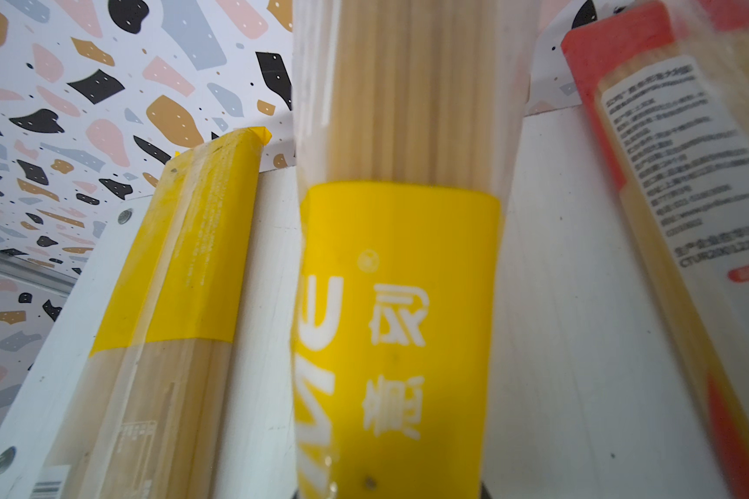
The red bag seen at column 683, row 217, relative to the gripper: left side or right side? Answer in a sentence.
For alignment with the red bag seen at column 683, row 217, the direction of travel is right.
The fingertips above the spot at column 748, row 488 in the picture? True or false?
True.
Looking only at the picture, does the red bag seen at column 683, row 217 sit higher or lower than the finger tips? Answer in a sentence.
The red bag seen at column 683, row 217 is higher in the picture.
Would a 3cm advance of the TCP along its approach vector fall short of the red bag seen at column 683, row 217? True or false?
True.
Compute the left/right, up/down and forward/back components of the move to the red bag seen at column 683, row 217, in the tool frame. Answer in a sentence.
Measured from the fingertips in the tool frame, the red bag seen at column 683, row 217 lies 10.8cm right, 5.3cm up and 4.2cm forward.
